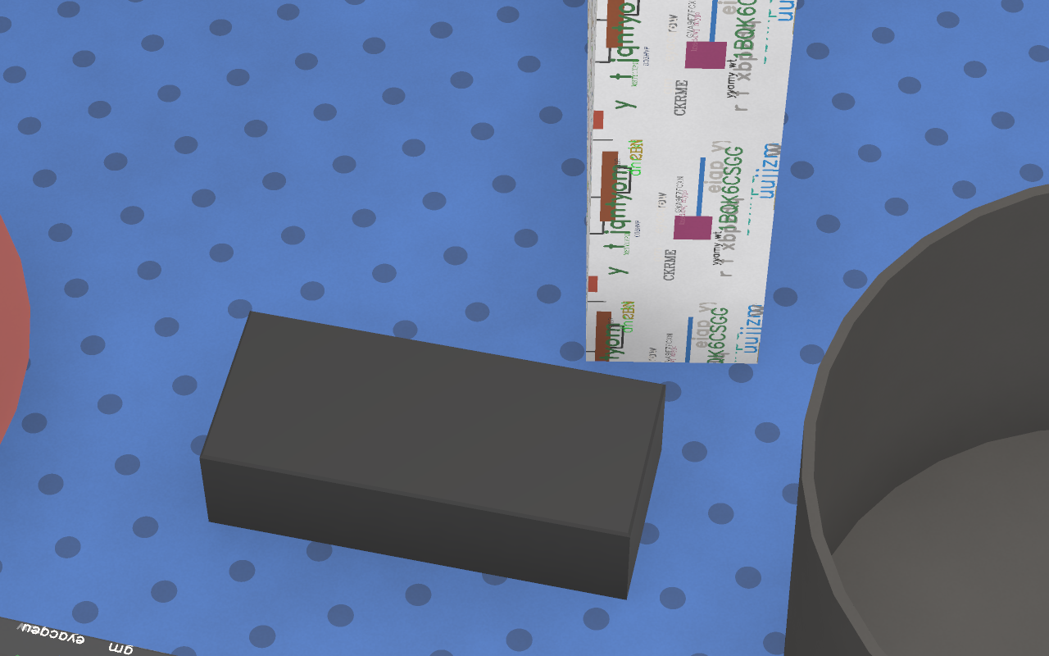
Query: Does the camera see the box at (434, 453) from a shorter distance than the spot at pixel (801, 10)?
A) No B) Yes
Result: B
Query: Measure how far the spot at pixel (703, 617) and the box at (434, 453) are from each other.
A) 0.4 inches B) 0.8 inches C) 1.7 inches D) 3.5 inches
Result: D
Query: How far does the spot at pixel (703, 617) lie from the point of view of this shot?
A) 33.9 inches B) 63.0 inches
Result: A
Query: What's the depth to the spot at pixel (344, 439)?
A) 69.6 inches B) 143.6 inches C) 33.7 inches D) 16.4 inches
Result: C
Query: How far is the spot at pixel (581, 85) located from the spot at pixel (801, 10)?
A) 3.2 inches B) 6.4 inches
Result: A
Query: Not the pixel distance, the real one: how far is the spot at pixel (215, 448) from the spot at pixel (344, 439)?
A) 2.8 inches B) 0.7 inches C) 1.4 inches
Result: C
